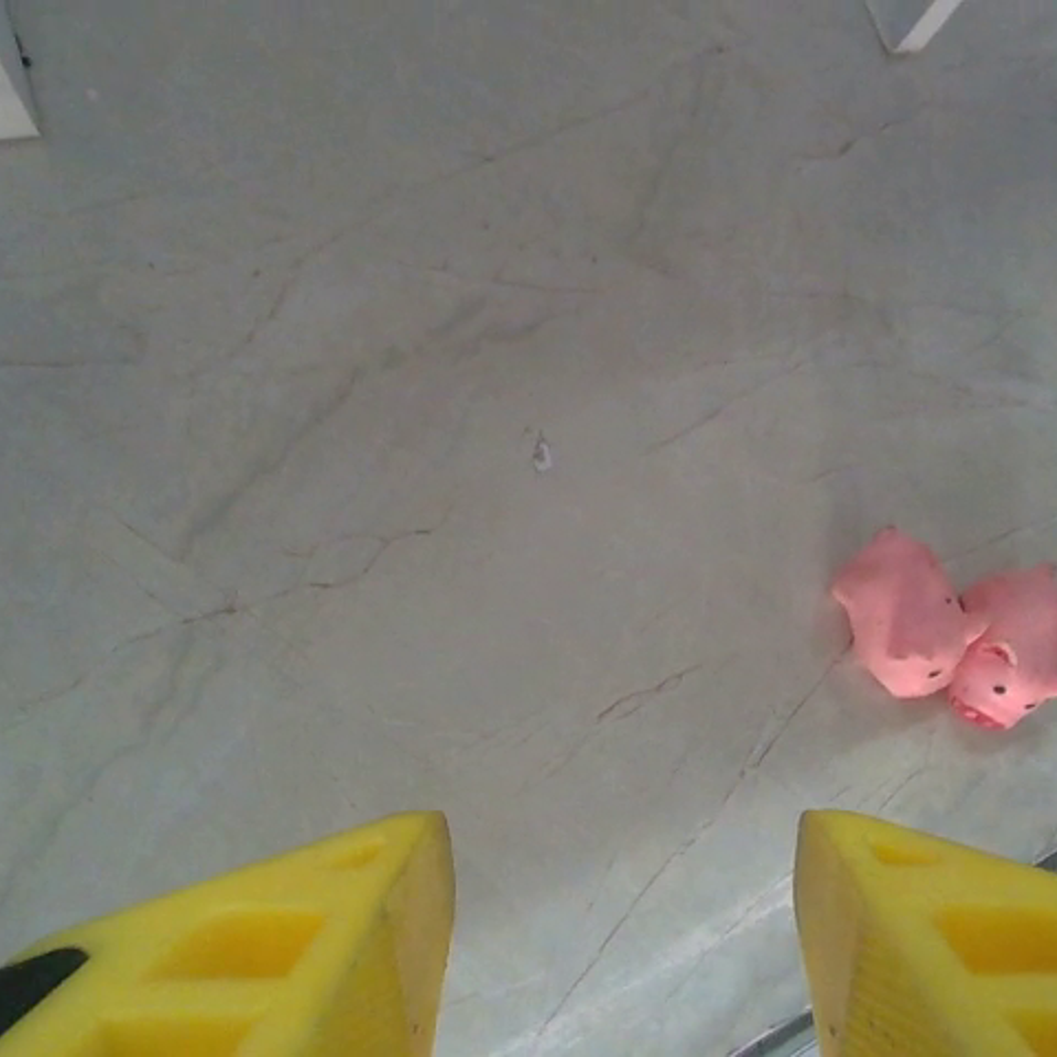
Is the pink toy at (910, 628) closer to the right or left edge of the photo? Right.
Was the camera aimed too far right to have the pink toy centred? No.
